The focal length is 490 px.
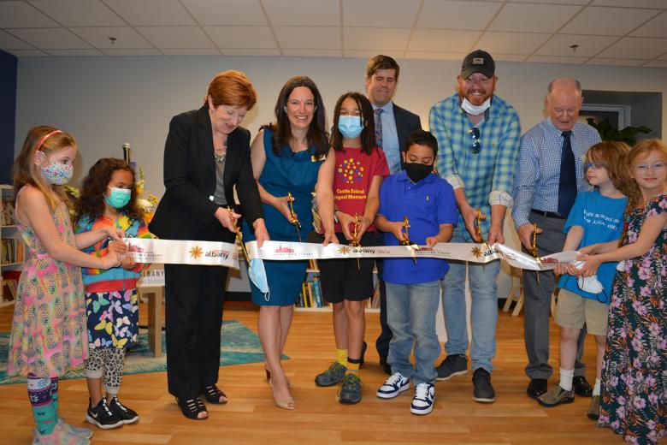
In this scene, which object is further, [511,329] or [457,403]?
[511,329]

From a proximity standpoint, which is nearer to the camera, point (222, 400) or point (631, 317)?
point (631, 317)

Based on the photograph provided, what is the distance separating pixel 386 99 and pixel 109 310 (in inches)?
82.1

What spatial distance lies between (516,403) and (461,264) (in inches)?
33.2

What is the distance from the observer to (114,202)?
2.54 m

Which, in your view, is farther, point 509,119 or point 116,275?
point 509,119

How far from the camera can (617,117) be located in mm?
7676

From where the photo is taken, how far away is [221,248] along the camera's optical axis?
2434 millimetres

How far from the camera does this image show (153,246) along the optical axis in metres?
2.39

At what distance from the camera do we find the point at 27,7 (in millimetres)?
5211

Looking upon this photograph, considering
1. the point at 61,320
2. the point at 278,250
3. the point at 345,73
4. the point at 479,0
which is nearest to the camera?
the point at 61,320

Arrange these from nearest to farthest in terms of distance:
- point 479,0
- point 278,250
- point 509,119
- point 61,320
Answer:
point 61,320 < point 278,250 < point 509,119 < point 479,0

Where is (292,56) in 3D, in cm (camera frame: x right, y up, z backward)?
(-56, 226, -667)

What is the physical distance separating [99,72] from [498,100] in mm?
5893

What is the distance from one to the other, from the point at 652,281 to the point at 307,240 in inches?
66.8

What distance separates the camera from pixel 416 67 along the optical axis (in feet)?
22.0

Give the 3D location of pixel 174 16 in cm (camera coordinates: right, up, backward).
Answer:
(-174, 225, -537)

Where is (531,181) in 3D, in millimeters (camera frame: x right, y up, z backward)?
(1200, 246, -2975)

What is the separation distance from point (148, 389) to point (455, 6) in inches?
176

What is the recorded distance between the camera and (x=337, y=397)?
280cm

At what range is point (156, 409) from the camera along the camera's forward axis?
2.65m

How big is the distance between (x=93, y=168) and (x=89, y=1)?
339cm

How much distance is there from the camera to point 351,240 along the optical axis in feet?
8.67
